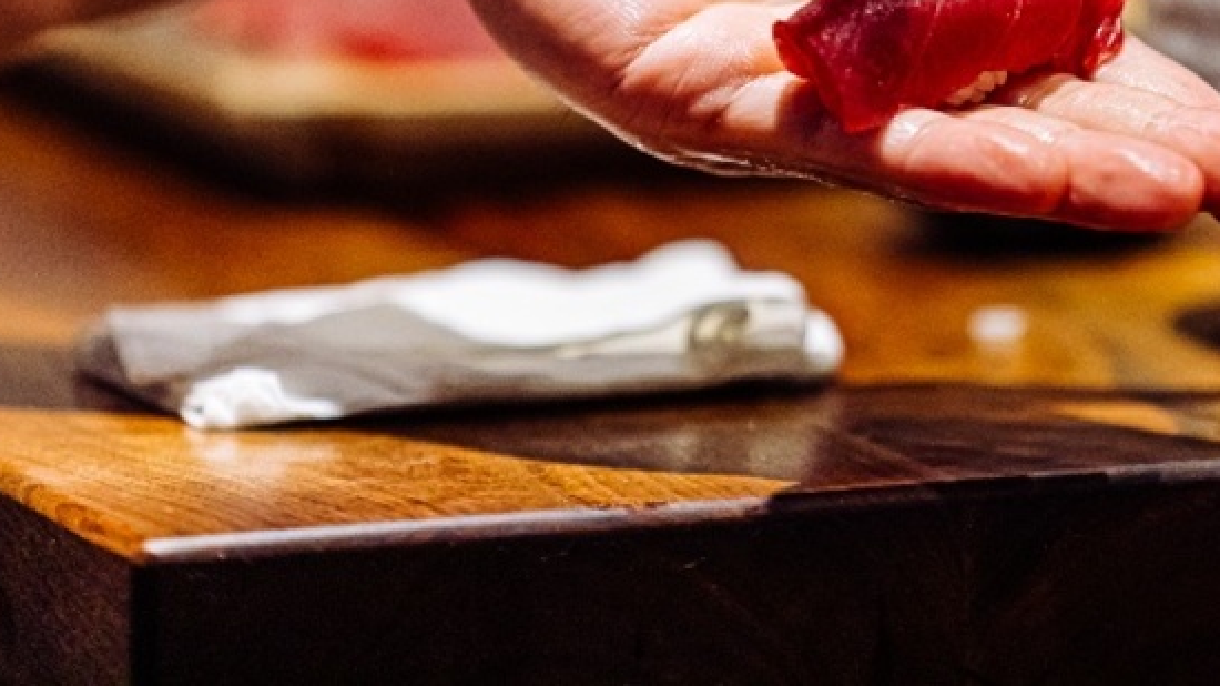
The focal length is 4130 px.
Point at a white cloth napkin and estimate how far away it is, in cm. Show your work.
Location: (464, 340)
Edge pixels: (78, 360), (830, 320)
Span in the image = sqrt((830 - 78)**2 + (360 - 320)**2) = 753 px
True span ~ 13.6 cm
Distance from the camera = focal length * true span / span in the image = 4130 * 13.6 / 753 = 74.6 cm
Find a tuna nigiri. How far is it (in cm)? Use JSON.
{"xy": [957, 25], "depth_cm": 69.5}
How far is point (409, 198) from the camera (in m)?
0.949
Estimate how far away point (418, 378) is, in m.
0.730
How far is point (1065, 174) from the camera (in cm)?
66.3
